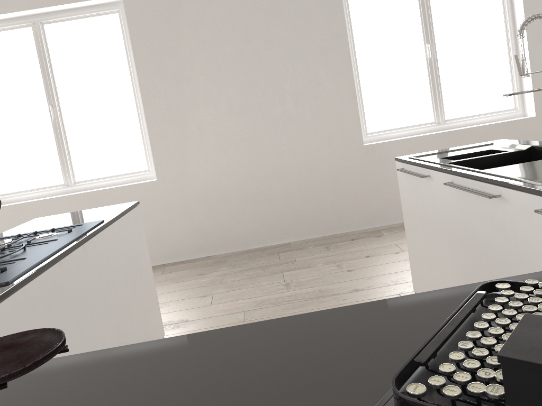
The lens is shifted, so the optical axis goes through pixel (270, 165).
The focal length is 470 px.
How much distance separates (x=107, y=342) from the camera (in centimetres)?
180

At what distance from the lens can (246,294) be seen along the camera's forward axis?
339cm

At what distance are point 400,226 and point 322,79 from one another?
5.29ft

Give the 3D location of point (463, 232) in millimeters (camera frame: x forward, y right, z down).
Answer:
(1880, 775, 270)

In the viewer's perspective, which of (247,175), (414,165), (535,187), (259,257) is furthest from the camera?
(247,175)

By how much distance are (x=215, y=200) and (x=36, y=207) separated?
1.72 meters

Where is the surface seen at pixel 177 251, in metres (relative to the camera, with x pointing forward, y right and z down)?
(4.61, -0.93, 0.85)

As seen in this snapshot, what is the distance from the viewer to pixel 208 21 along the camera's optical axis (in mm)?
4440

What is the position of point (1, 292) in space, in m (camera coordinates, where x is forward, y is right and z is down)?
(1.18, -0.68, 0.32)

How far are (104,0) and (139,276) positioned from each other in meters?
3.12

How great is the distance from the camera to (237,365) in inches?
24.4

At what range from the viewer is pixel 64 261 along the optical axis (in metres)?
1.55

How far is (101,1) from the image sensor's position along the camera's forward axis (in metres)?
4.45

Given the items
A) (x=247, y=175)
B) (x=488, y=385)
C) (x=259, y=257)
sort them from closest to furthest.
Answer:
(x=488, y=385) → (x=259, y=257) → (x=247, y=175)

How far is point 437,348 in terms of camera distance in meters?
0.52

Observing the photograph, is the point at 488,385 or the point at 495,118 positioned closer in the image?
the point at 488,385

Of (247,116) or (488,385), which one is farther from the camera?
(247,116)

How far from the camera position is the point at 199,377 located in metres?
0.61

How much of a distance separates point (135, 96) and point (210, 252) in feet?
5.66

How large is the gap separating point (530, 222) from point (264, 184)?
331 cm

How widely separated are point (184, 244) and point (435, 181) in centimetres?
307

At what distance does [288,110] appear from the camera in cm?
454
